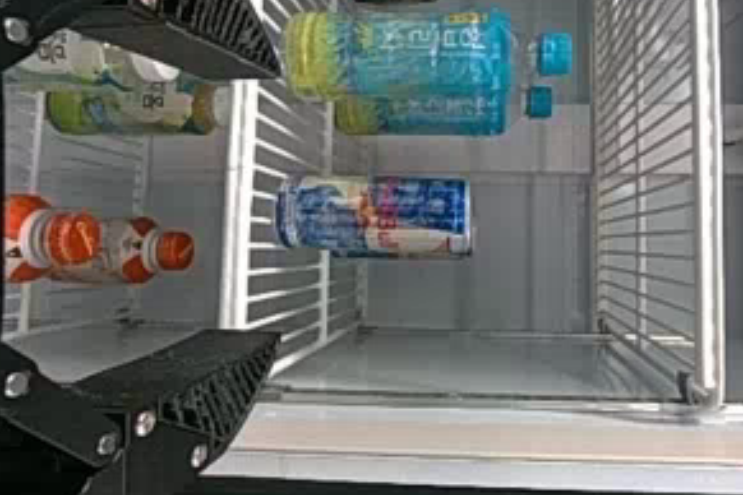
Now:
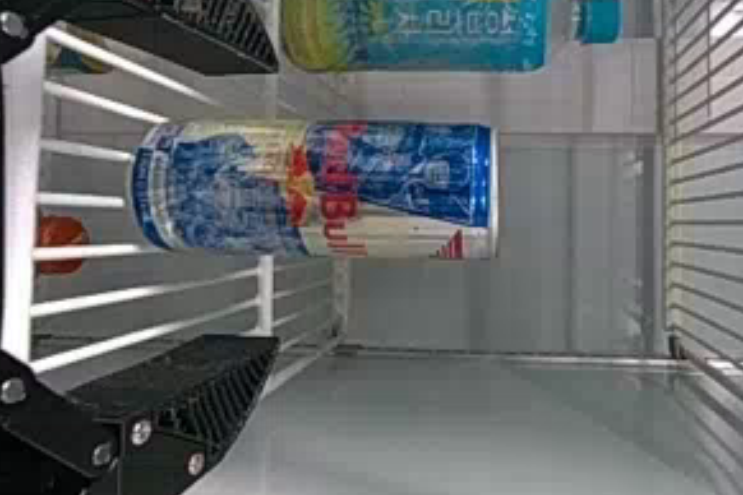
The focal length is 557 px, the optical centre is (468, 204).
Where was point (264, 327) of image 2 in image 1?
[322, 303]
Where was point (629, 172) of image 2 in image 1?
[572, 200]
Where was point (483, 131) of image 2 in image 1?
[461, 183]
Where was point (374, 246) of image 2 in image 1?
[403, 244]
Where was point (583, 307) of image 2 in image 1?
[539, 299]
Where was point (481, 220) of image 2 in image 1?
[460, 230]
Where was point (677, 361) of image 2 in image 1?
[603, 335]
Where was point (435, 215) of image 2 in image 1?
[436, 228]
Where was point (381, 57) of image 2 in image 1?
[398, 127]
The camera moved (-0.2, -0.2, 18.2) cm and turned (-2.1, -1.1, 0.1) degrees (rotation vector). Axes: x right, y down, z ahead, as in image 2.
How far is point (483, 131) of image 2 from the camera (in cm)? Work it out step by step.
Match in image 1: (461, 183)
Lens distortion: small
Without the rotation = (461, 183) rotated by (2.1, 1.1, -0.1) degrees = (472, 163)
Parallax in y = 163 - 131 = 32 px
Pixels from centre = 163 - 204 = -41 px
Depth = (focal length · move down - pixels from centre · move ahead) / parallax = (557 · (-0.2) - (-41) · 18.2) / 32 = (-111.4 - (-746.2)) / 32 = 634.8 / 32 = 19.8 cm
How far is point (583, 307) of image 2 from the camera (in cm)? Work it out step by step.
Match in image 1: (539, 299)
Lens distortion: small
Without the rotation = (539, 299) rotated by (2.1, 1.1, -0.1) degrees = (550, 278)
Parallax in x = 550 - 583 = -33 px
Pixels from centre = 550 - 468 = 82 px
Depth = (focal length · move right - pixels from centre · move ahead) / parallax = (557 · (-0.2) - 82 · 18.2) / (-33) = (-111.4 - 1492.4) / (-33) = -1603.8 / (-33) = 48.6 cm
